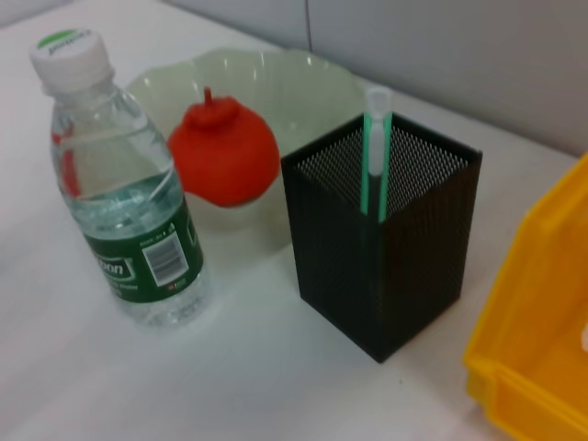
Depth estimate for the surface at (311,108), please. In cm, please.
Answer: Close to 48.3 cm.
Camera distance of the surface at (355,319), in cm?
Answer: Maybe 30.7 cm.
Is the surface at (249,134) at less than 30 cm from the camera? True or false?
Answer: False
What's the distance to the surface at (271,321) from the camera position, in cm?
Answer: I'd say 34.3 cm.
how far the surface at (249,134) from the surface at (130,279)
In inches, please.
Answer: My estimate is 5.9 in.
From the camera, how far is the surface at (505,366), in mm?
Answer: It's roughly 259 mm from the lens.
